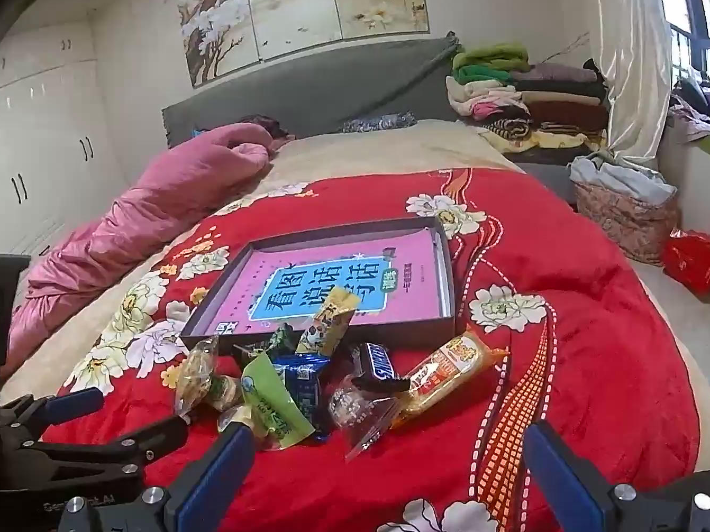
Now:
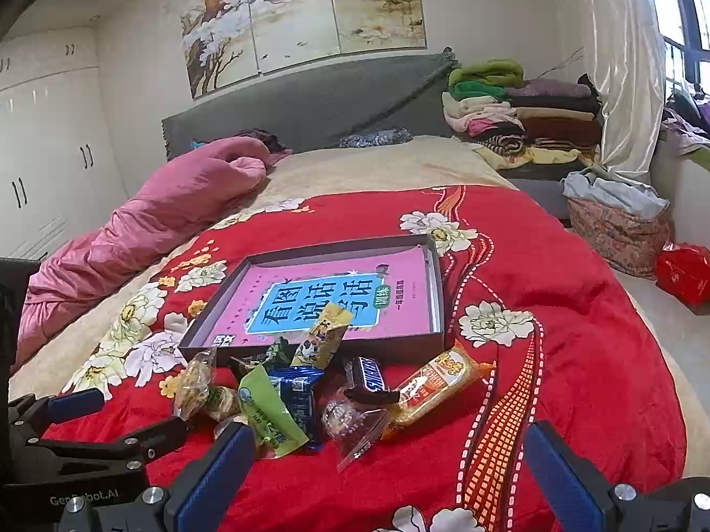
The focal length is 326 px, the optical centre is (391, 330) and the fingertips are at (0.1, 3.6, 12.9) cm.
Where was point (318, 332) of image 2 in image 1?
[324, 317]
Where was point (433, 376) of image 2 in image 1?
[444, 362]
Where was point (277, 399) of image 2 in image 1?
[282, 388]
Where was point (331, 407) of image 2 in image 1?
[338, 396]
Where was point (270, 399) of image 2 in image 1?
[274, 387]
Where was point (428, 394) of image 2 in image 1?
[440, 382]
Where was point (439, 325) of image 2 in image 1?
[449, 309]
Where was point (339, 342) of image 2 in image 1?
[346, 328]
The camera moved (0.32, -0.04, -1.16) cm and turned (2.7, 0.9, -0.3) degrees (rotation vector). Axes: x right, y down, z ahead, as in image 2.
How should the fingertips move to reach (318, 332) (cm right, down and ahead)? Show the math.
Match in image 1: (324, 317)
Lens distortion: small
Corrected for the turn = (324, 317) rotated by (-2.7, -0.9, 0.3) degrees = (319, 332)
Shift in x = 319 − 318 = 1 px, too small to triangulate
Estimated depth ≈ 28.1 cm
Right of the camera = (x − centre x) × depth / focal length = (318 − 391) × 28.1 / 326 = -6.3 cm
Down from the camera = (y − centre y) × depth / focal length = (332 − 330) × 28.1 / 326 = 0.2 cm
From the fingertips = (right, down, depth) − fingertips = (-6.3, 0.2, 28.1) − (0.1, 3.6, 12.9) = (-6.4, -3.4, 15.2) cm
Between the fingers? no
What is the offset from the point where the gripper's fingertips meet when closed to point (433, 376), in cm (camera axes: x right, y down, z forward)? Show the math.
Match in image 1: (444, 362)
Lens distortion: small
Corrected for the turn = (444, 362) rotated by (-2.7, -0.9, 0.3) degrees = (439, 378)
Shift in x = 439 − 433 = 6 px, too small to triangulate
Estimated depth ≈ 25.5 cm
Right of the camera = (x − centre x) × depth / focal length = (433 − 391) × 25.5 / 326 = 3.3 cm
Down from the camera = (y − centre y) × depth / focal length = (376 − 330) × 25.5 / 326 = 3.6 cm
From the fingertips = (right, down, depth) − fingertips = (3.3, 3.6, 25.5) − (0.1, 3.6, 12.9) = (3.2, 0.0, 12.6) cm
Between the fingers? no
